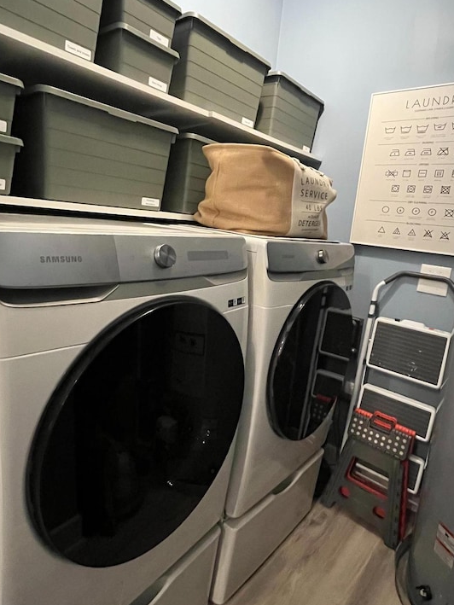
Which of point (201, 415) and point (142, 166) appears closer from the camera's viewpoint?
point (201, 415)

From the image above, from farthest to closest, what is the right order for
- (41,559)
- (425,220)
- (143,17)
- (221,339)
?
(425,220) > (143,17) > (221,339) > (41,559)

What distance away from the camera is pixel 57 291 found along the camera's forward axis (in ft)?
2.07

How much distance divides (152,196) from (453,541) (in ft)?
4.82

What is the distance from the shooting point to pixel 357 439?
167 centimetres

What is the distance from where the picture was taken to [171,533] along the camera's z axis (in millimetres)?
981

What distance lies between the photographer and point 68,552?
73 cm

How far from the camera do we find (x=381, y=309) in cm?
182

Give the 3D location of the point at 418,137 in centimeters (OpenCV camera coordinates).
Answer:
(86, -74, 163)

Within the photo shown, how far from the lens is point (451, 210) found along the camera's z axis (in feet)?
5.17

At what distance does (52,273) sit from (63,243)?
0.05 meters

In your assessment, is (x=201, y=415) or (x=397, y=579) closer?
(x=201, y=415)

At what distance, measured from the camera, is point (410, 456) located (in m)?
1.59

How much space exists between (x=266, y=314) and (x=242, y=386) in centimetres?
21

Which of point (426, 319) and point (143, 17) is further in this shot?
point (426, 319)

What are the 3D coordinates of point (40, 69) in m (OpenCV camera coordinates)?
(-0.53, -0.66, 1.05)

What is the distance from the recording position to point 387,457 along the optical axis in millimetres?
1611

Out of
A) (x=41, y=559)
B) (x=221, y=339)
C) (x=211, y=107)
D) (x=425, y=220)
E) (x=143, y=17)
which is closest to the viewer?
(x=41, y=559)

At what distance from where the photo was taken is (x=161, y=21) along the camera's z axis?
1171 mm

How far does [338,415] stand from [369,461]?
0.30m

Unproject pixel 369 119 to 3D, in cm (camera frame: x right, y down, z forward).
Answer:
(69, -88, 175)

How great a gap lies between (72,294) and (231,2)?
178cm

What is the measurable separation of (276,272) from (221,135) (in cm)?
87
